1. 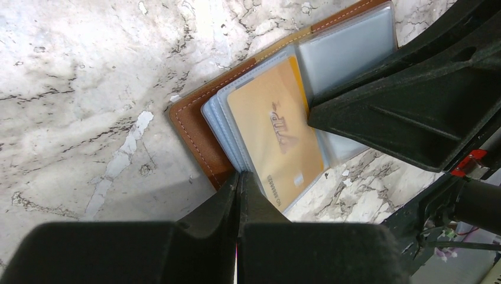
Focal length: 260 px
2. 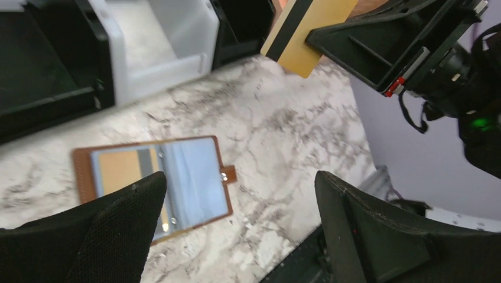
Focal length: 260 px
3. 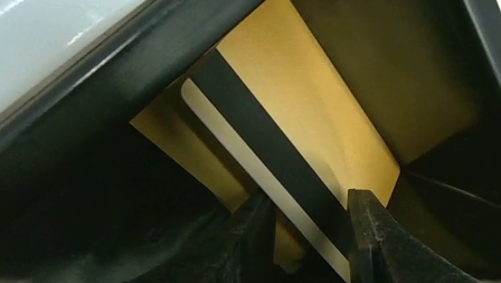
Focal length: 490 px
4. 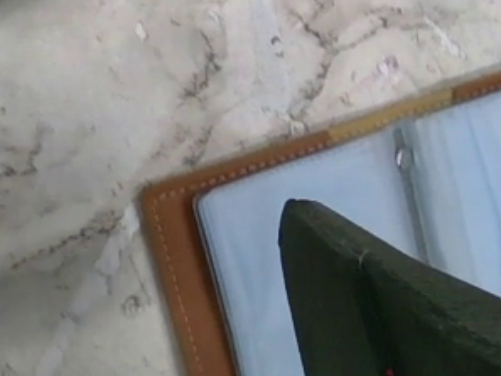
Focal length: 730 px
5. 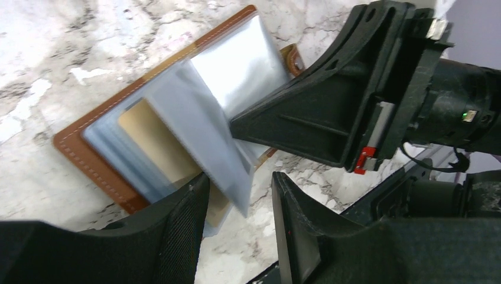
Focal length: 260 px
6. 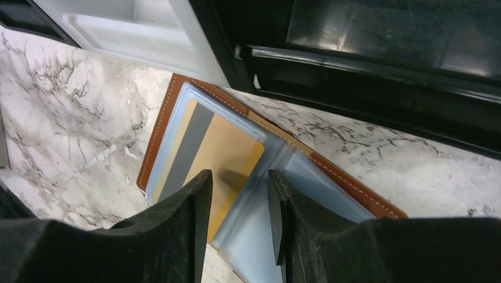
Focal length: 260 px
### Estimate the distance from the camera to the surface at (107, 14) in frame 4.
Looks like 18.8cm.

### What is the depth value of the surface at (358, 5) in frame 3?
Its depth is about 12.3cm.

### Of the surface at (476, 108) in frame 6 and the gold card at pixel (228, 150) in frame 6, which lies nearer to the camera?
It's the surface at (476, 108) in frame 6.

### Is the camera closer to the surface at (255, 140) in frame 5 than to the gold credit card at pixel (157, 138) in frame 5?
no

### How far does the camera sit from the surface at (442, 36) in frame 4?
I'd say 23.4cm.

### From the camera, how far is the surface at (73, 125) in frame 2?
Roughly 22.6cm from the viewpoint.

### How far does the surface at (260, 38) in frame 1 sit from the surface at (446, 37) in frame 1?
My estimate is 10.0cm.

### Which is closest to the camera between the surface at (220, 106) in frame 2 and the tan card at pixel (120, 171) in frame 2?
The tan card at pixel (120, 171) in frame 2 is in front.

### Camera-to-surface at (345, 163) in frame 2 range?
I'd estimate 58.7cm.

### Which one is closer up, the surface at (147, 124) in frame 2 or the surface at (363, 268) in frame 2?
The surface at (363, 268) in frame 2, I think.

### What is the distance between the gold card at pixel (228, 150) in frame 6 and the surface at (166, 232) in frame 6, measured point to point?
My estimate is 8.9cm.

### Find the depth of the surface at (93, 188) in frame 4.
Somewhere near 19.2cm.

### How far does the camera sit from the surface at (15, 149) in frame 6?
I'd say 33.7cm.

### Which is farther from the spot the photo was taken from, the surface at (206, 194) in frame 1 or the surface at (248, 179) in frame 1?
Farther: the surface at (206, 194) in frame 1

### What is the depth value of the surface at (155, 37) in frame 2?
That's 30.1cm.

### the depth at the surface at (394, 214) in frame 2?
I'd say 8.3cm.

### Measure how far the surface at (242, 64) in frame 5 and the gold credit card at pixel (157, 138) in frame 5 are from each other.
Close to 8.0cm.

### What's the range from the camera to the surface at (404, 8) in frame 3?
It's about 10.9cm away.

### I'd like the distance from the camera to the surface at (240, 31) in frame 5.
It's about 17.4cm away.

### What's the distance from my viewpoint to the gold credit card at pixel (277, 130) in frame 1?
15.3cm from the camera.

